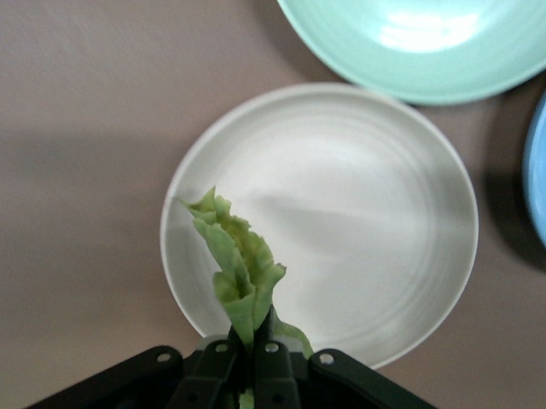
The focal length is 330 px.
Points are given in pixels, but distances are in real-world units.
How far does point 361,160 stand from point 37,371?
294 mm

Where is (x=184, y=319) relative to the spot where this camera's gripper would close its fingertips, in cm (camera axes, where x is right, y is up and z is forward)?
(-5.8, -2.1, 8.3)

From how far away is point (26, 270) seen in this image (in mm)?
235

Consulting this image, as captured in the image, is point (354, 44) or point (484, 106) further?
point (484, 106)

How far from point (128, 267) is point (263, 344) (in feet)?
0.495

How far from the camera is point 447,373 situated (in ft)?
0.861

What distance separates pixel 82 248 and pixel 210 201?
144mm

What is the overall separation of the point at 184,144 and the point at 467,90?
6.64 inches

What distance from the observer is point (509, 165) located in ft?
0.708

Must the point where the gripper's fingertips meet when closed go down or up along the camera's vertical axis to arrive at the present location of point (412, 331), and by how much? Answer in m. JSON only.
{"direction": "down", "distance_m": 0.026}

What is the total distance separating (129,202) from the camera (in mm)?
222

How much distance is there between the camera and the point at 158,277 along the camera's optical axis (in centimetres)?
23.7

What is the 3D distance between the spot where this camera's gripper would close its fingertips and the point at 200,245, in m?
0.078

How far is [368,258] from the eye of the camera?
8.94 inches

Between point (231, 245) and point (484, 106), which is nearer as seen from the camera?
point (231, 245)

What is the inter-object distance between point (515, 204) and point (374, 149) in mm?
110

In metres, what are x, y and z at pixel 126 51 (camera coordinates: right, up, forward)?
(-0.089, 0.094, 0.196)

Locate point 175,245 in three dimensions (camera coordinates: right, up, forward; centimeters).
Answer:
(-6.4, -2.4, 20.9)

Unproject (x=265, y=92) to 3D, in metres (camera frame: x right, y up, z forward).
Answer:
(-0.006, 0.071, 0.203)

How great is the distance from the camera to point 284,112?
0.631 ft

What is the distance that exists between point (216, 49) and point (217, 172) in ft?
0.240

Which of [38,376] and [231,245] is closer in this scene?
[231,245]

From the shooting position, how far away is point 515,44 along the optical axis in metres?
0.180

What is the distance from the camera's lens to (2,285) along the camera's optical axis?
0.238 meters

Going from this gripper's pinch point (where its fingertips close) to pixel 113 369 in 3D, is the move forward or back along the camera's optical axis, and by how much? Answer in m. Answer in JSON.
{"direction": "back", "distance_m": 0.058}

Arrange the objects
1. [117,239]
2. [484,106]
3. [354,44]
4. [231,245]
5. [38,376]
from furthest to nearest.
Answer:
[38,376] → [117,239] → [484,106] → [354,44] → [231,245]

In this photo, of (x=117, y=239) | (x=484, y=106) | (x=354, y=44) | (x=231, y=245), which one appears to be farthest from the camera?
(x=117, y=239)
